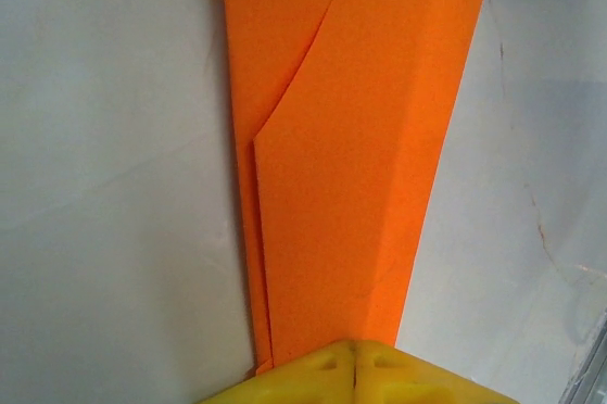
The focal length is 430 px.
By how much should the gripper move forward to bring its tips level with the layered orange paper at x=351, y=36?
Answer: 8 millimeters ahead.
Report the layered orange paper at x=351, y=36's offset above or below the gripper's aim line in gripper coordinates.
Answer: You'd move 66 millimeters up.
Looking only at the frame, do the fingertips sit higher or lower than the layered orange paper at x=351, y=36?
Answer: The fingertips are lower in the frame.
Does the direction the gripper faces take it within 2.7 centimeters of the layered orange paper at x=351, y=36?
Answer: nope
